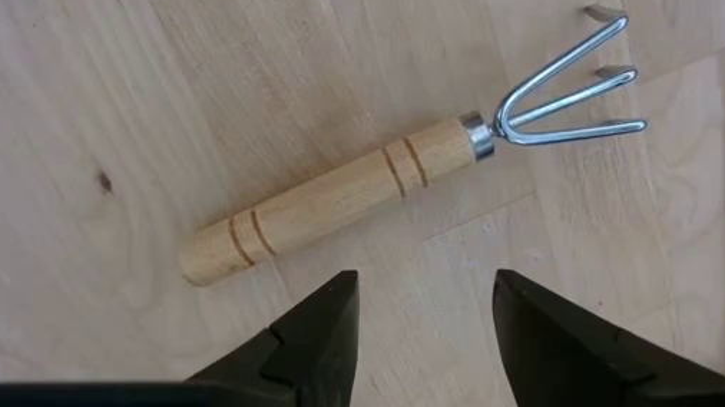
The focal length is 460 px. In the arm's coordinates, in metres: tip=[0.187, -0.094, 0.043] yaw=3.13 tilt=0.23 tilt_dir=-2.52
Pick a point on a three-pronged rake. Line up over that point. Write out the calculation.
Three-pronged rake: pixel (391, 185)
Spot straight below the gripper: (382, 232)
Offset right in the picture ≈ -0.002 m
Offset up in the picture ≈ 0.020 m
Picture right, in the arm's axes = (cos(yaw), sin(yaw)) = (cos(3.13), sin(3.13)) = (-1.000, 0.012)
Picture up, in the arm's axes = (-sin(yaw), cos(yaw)) = (-0.012, -1.000)
Move = offset right × picture right + offset up × picture up = -0.002 × (-1.000, 0.012) + 0.020 × (-0.012, -1.000) = (0.002, -0.020) m
Target = tip + move = (0.187, -0.094) + (0.002, -0.020) = (0.189, -0.114) m
Length of the move = √(0.002² + (-0.020)²) = 0.02010 m
Lined up before the move (within 0.02 m)? 0.02010 ≥ 0.02, so no
